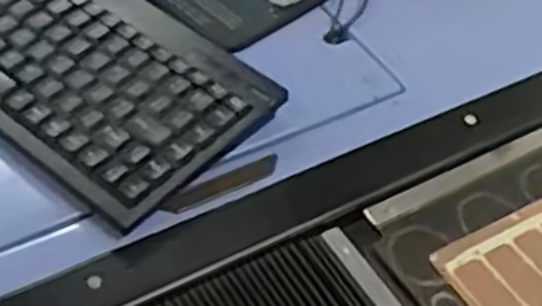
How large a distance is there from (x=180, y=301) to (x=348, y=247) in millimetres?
105

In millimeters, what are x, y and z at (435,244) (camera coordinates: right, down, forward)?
(99, 55, 508)

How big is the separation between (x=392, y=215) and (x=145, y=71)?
0.601ft

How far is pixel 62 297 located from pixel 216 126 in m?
0.139

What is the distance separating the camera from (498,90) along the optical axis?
616 millimetres

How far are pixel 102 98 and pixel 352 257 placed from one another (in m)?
0.184

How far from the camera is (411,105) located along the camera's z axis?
0.595m

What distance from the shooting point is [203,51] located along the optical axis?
0.561 metres

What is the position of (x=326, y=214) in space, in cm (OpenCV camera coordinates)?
(3.4, 3.7, 51.8)

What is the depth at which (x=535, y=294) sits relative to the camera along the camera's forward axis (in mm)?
493

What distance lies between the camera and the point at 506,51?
25.27 inches

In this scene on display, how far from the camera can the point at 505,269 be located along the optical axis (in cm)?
50.4

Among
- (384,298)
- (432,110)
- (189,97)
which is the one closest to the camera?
(384,298)

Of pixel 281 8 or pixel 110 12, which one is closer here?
pixel 110 12

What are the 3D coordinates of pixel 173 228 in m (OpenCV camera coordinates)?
(-0.057, 0.044, 0.493)

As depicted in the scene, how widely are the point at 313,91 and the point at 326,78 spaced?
2.0cm

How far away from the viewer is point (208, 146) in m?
0.513

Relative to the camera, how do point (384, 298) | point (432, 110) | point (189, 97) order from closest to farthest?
point (384, 298) < point (189, 97) < point (432, 110)

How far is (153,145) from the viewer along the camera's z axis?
0.506 meters

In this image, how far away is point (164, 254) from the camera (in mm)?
477

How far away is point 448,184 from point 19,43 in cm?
29.7

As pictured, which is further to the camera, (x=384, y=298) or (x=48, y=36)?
(x=48, y=36)

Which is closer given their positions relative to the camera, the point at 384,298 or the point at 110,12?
the point at 384,298
